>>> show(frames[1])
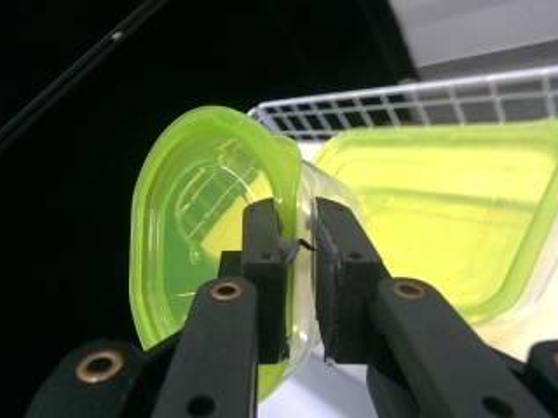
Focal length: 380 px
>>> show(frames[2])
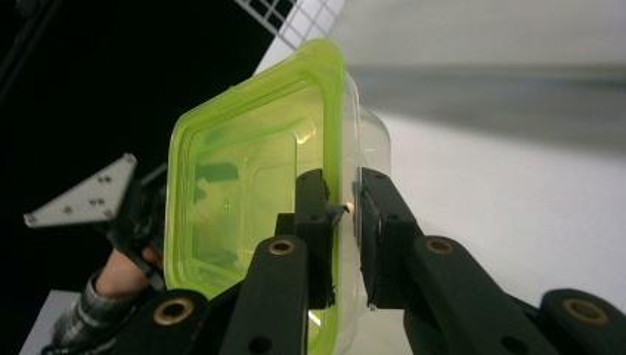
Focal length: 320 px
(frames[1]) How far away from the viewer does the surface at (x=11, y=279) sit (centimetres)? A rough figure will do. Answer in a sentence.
Measured from the camera, the surface at (x=11, y=279) is 99 centimeters away.
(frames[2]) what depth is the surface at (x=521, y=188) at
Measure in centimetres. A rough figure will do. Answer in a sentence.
Looking through the camera, the surface at (x=521, y=188) is about 18 centimeters away.
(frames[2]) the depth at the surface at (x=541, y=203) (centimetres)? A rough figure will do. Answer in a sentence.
The distance between the lens and the surface at (x=541, y=203) is 17 centimeters.
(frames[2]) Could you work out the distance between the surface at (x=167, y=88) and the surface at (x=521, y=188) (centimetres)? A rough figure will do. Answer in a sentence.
The actual distance between the surface at (x=167, y=88) and the surface at (x=521, y=188) is close to 113 centimeters.
